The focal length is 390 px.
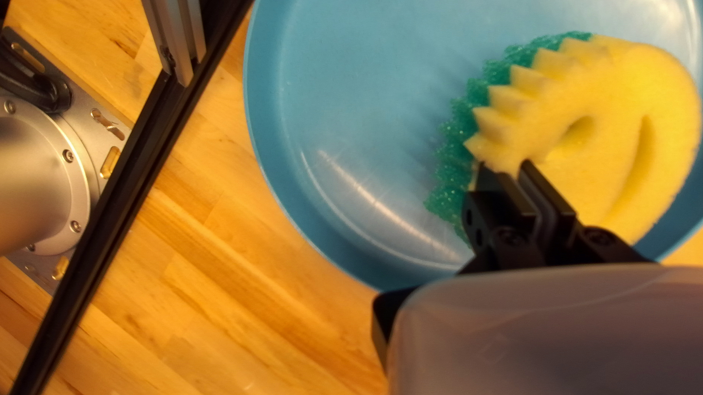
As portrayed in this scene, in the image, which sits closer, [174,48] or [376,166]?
[174,48]

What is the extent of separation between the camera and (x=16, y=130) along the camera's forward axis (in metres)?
0.267

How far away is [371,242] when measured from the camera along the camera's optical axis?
0.253 metres

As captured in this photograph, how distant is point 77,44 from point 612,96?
12.64 inches

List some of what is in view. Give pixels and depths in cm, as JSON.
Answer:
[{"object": "blue plate", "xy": [352, 94], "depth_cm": 23.1}, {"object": "sponge", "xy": [607, 94], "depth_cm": 14.6}]

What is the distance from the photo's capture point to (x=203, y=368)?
0.329 meters

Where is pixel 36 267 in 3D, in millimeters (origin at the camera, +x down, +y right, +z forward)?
(63, -268, 333)

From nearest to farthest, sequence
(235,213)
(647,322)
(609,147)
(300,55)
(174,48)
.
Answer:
(647,322)
(609,147)
(174,48)
(300,55)
(235,213)

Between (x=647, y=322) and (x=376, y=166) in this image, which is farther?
(x=376, y=166)

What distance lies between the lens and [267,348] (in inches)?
12.01

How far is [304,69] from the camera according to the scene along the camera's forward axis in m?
0.233

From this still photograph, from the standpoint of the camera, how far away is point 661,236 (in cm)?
19.7

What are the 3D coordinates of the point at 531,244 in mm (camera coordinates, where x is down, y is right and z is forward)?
(14, 51, 109)

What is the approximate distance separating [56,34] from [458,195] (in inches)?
11.68

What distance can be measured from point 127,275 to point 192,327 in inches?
2.71

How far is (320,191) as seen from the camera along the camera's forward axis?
25.0 cm

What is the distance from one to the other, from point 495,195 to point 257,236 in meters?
0.186

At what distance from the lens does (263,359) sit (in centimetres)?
31.0
